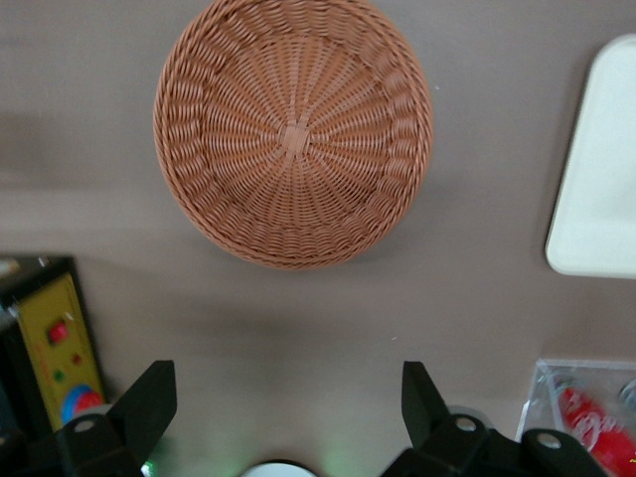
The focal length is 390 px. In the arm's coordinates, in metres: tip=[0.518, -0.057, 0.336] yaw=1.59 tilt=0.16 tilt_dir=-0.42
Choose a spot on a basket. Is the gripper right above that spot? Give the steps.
Basket: at (294, 135)
Spot straight below the gripper: (327, 205)
Gap right in the picture: about -0.037 m
Gap up in the picture: about 0.083 m
Picture right, in the arm's axes = (cos(yaw), sin(yaw)) = (cos(1.59), sin(1.59)) = (-0.019, 1.000)
Picture up, in the arm's axes = (-sin(yaw), cos(yaw)) = (-1.000, -0.019)
Move = gap right * picture right + gap up * picture up = -0.037 * (-0.019, 1.000) + 0.083 * (-1.000, -0.019) = (-0.082, -0.039) m
Goal = tip + move = (0.518, -0.057) + (-0.082, -0.039) = (0.436, -0.096) m
Length of the move = sqrt((-0.082)^2 + (-0.039)^2) = 0.091 m
Lined up (within 0.02 m)? 0.091 >= 0.02, so no
